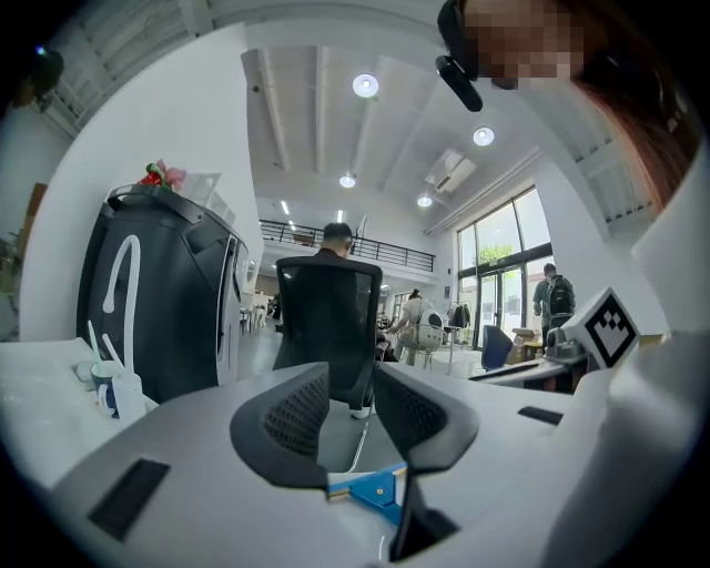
closer to camera: pixel (269, 276) or pixel (356, 127)?

Pixel (356, 127)

Pixel (326, 217) vs pixel (448, 135): is the first one nearer the camera? Return a boolean.

False

If you measured from the camera, would pixel (274, 198) or pixel (366, 432) be closer?

Pixel (366, 432)

Find the distance between pixel (338, 196) and the camera.

Around 6.08m

